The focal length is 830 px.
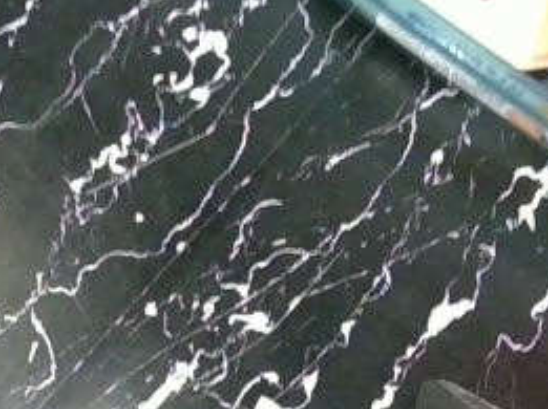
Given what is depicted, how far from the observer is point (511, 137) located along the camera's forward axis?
18.27 inches

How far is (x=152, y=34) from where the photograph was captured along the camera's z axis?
450 millimetres

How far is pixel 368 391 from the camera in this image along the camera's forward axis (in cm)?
42.8

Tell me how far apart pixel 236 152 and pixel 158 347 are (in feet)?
0.36

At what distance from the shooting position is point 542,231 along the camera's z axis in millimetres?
456

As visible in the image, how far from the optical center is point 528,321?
0.45 m

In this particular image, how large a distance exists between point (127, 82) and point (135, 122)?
0.02 metres

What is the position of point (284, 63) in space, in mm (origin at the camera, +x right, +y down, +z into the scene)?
(4, -75, 456)

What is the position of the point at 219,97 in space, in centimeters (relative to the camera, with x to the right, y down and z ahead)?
(-3.0, -5.6, 44.8)

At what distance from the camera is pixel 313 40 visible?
46.1 centimetres

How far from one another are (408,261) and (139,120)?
161 millimetres

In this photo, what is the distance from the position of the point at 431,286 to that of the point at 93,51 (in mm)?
219

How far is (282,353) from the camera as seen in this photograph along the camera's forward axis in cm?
42.6

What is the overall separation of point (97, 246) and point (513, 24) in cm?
24.8

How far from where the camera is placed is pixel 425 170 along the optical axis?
454mm

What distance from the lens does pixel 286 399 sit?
1.384ft

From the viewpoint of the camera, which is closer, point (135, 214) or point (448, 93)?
point (135, 214)

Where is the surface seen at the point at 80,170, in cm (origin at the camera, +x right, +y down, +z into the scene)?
(-10.2, -1.8, 43.1)

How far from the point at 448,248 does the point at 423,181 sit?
0.125 ft
